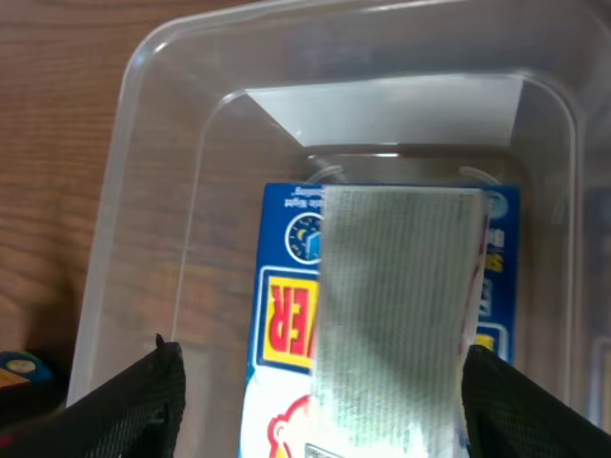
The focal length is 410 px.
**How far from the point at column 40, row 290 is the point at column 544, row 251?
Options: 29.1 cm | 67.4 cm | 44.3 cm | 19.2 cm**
29.1 cm

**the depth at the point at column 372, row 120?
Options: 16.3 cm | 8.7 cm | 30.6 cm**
16.3 cm

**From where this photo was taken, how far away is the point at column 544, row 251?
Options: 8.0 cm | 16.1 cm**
16.1 cm

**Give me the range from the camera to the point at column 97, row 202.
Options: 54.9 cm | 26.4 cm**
26.4 cm

